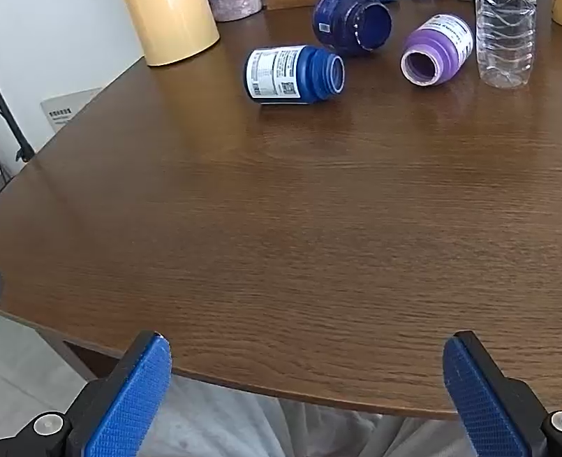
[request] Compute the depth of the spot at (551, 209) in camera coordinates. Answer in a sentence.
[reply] The depth is 267 millimetres.
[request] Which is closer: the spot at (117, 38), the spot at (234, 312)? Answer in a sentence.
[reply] The spot at (234, 312) sits closer.
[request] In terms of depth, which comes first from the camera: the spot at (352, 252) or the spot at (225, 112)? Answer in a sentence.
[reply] The spot at (352, 252) is closer to the camera.
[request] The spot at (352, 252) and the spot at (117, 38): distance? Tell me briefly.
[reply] Estimated: 1057 millimetres.
